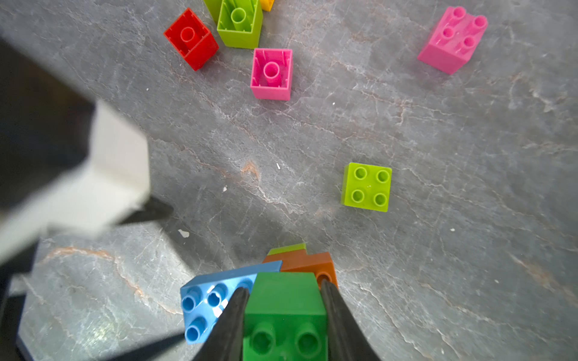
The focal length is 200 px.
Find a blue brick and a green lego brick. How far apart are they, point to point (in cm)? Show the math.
Blue brick: at (207, 292), depth: about 12.2 cm
Green lego brick: at (366, 179), depth: about 15.4 cm
Difference across the image: about 12.6 cm
Depth difference = 15.4 - 12.2 = 3.2 cm
Distance = sqrt(difference across the image^2 + depth difference^2) = sqrt(12.6^2 + 3.2^2) = 13.0 cm
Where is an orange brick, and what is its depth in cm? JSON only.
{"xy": [298, 261], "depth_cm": 12.8}
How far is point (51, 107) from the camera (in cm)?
5.0
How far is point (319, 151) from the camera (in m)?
0.179
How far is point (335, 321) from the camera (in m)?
0.068
